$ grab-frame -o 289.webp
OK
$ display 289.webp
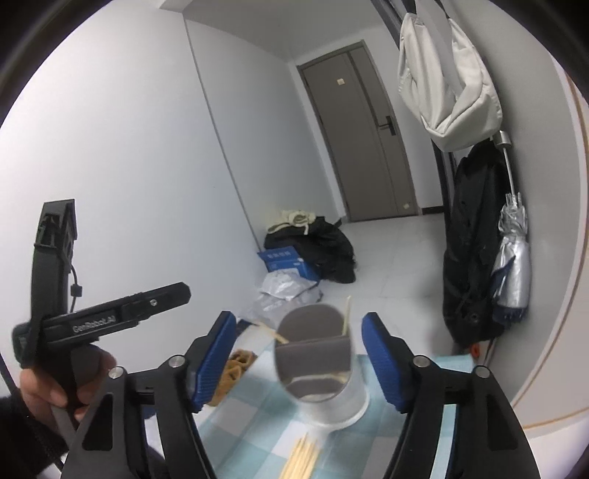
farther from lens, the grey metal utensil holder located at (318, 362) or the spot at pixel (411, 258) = the spot at pixel (411, 258)
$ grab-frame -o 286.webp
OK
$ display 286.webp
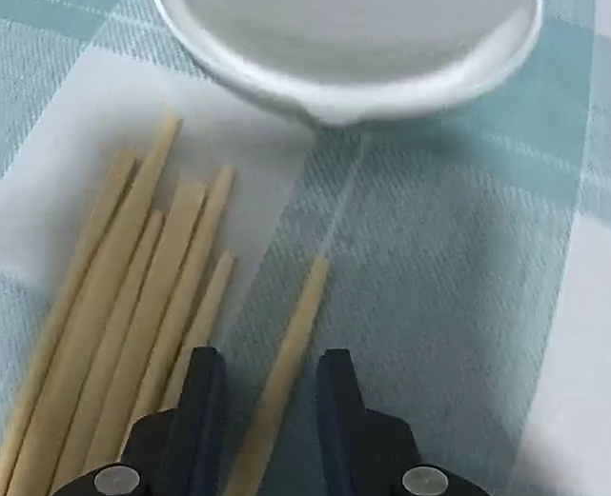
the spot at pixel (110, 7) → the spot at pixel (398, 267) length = 4.6 inches
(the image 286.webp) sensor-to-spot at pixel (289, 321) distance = 5.3 inches
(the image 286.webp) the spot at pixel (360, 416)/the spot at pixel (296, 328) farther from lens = the spot at pixel (296, 328)
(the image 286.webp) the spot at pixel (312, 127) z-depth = 6.0 inches
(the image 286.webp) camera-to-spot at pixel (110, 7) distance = 6.5 inches
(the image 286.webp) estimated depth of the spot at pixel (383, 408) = 5.0 inches
